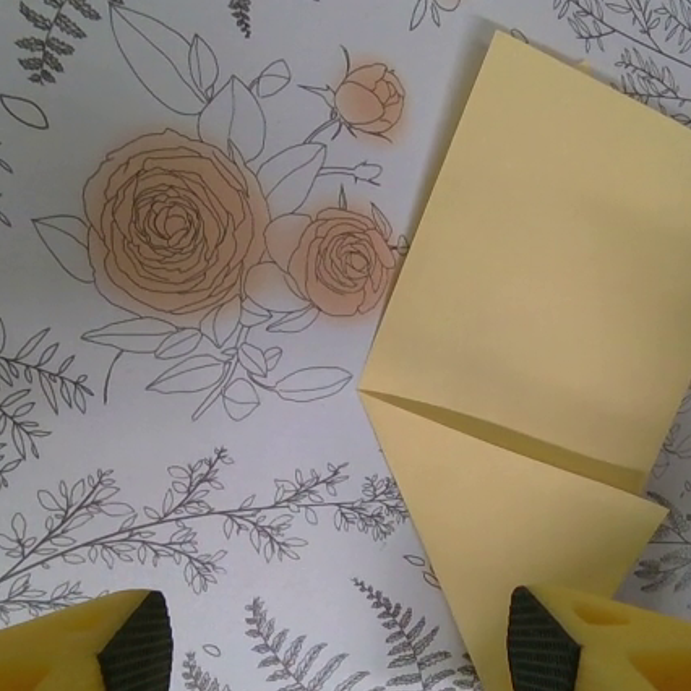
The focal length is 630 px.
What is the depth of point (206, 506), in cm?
15.0
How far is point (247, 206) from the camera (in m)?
0.144
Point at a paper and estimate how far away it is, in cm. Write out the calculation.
Position in the image: (565, 270)
Edges: (449, 605), (644, 106)
Apparent span = √((644 - 449)² + (605 - 106)²) = 536 px
True span ≈ 15.5 cm
Distance = focal length × true span / apparent span = 630 × 15.5 / 536 = 18.2 cm
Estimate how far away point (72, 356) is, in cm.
13.3
